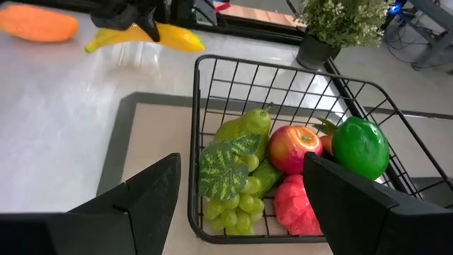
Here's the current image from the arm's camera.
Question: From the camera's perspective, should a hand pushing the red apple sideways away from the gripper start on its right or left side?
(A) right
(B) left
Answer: (B) left

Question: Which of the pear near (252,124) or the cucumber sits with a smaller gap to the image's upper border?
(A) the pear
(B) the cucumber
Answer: (A) the pear

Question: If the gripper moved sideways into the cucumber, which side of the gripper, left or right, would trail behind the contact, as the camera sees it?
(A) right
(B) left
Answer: (B) left

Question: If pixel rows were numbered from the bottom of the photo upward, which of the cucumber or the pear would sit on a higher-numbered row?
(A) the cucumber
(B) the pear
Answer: (B) the pear

